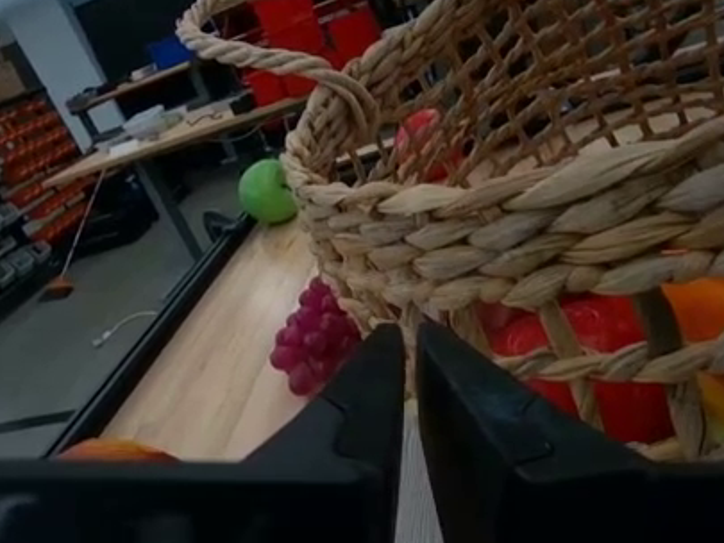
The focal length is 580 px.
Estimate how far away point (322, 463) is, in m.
0.058
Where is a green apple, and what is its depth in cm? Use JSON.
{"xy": [263, 192], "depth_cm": 73.0}
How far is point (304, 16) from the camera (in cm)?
217.7
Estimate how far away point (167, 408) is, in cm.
45.6
